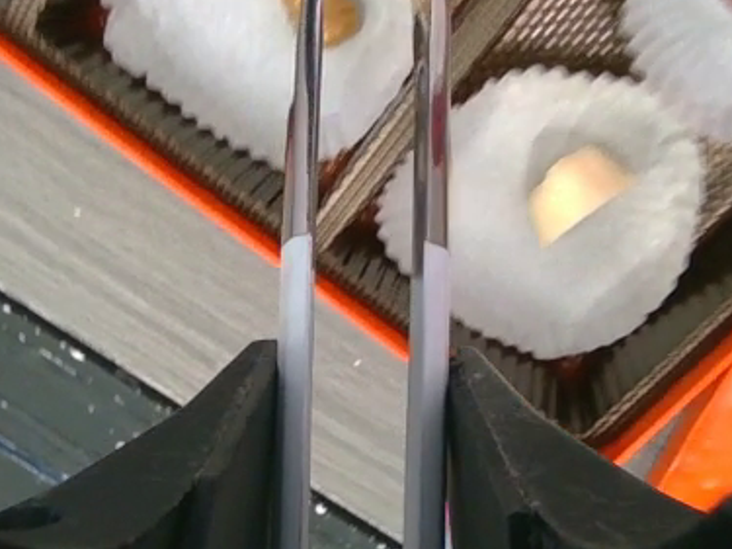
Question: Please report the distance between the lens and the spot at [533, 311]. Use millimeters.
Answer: 273 millimeters

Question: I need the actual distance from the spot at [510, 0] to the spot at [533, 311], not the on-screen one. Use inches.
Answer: 4.1 inches

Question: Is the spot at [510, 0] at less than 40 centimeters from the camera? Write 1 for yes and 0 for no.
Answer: 1

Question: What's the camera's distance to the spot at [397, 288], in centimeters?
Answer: 25.6 centimeters

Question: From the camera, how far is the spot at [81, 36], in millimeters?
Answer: 244 millimeters

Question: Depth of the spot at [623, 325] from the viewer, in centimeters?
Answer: 26.4 centimeters

